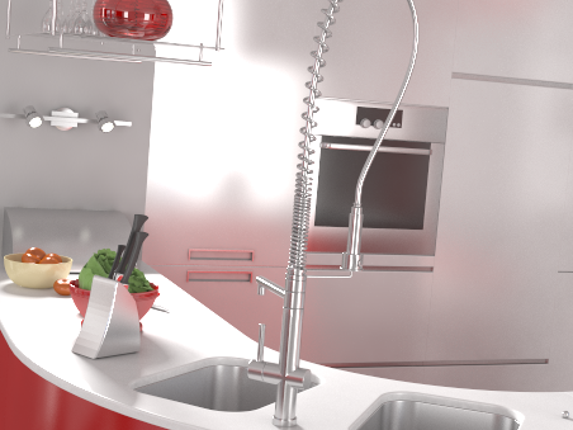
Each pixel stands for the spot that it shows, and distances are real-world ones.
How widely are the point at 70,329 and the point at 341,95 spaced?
1740 millimetres

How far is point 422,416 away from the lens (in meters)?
2.54

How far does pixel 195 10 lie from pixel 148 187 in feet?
2.15

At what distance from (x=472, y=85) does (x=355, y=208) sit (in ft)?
7.86

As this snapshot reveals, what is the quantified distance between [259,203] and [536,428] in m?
2.06

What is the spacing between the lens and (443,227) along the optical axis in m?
4.51

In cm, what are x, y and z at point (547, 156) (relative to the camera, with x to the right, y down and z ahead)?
(109, -24, 465)

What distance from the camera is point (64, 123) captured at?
3917 millimetres

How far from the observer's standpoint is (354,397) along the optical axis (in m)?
2.46

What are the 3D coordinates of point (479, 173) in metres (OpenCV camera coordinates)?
(0.79, -0.17, 4.54)

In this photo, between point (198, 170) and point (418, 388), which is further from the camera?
point (198, 170)

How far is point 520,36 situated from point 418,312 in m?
1.20

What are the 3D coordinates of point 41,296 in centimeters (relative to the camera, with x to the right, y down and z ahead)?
(-71, 23, 330)

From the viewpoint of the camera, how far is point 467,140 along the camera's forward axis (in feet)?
14.8

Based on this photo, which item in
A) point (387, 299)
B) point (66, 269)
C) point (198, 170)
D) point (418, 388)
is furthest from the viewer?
point (387, 299)

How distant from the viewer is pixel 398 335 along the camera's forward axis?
451 cm

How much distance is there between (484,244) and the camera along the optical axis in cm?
459

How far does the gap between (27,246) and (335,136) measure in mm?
1269

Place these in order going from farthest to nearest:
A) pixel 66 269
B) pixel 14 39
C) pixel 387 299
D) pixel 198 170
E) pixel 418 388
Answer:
pixel 387 299, pixel 198 170, pixel 14 39, pixel 66 269, pixel 418 388

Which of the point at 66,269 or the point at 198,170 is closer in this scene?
the point at 66,269

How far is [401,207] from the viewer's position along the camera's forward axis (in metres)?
4.44

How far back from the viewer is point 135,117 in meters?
4.02

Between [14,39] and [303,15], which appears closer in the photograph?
[14,39]
